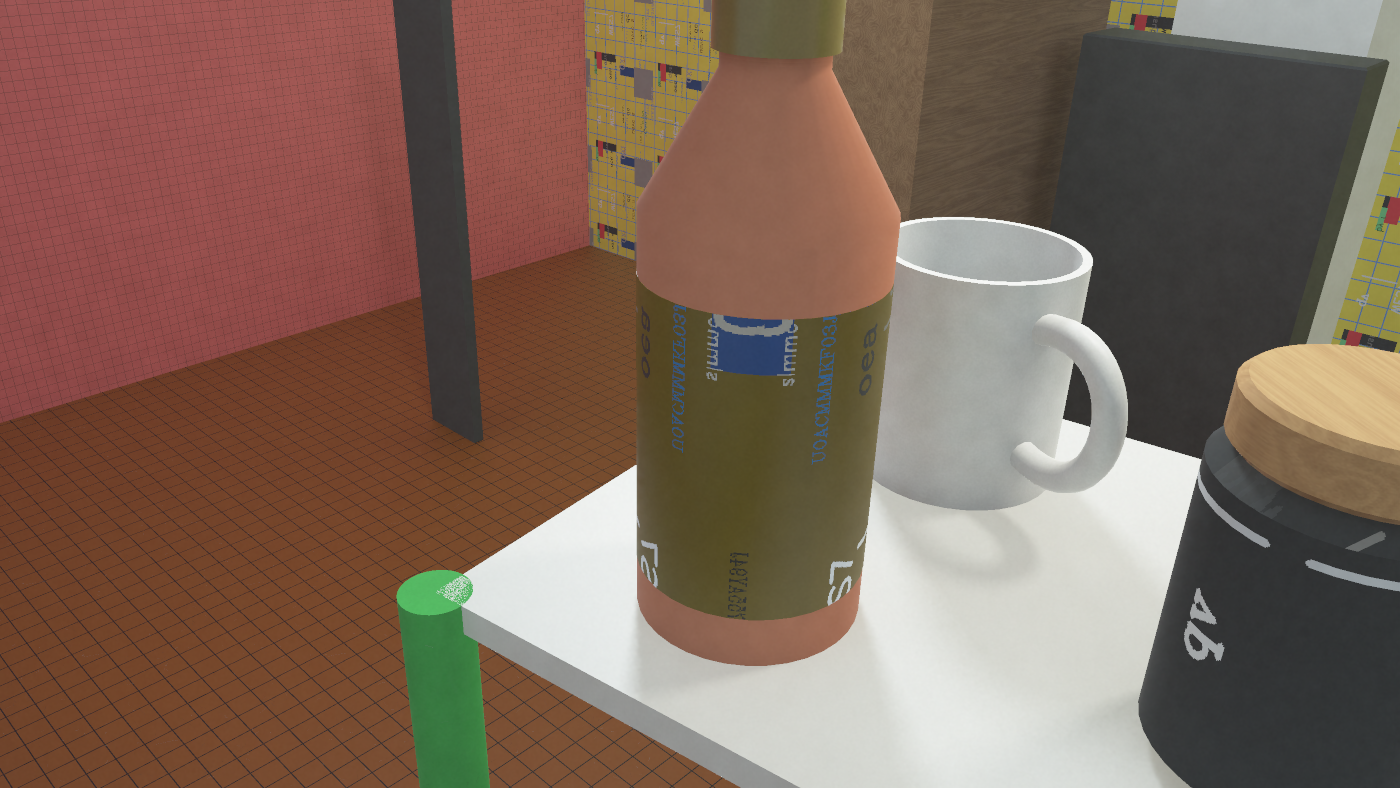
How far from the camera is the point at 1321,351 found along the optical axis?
23.7cm

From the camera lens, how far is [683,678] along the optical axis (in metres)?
0.281

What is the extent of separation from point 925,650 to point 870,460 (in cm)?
5.7

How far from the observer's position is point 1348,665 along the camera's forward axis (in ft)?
0.697

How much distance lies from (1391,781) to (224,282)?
147.38 inches

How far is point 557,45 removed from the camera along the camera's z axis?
425.0 cm

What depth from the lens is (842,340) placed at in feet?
0.819

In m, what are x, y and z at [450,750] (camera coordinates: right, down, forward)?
(-0.074, 0.106, 0.324)

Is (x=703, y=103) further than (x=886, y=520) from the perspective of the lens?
No

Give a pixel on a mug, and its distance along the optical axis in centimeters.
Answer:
[991, 367], 33.4 centimeters

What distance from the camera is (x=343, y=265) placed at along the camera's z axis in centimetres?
384.5

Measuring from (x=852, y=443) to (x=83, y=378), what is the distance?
3581mm

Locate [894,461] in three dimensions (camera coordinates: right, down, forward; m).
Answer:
(0.065, 0.023, 0.362)

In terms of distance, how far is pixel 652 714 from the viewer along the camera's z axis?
0.272 m

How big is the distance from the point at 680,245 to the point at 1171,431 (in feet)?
6.765

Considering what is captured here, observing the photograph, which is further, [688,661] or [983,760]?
[688,661]

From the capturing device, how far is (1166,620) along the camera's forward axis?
0.818 ft
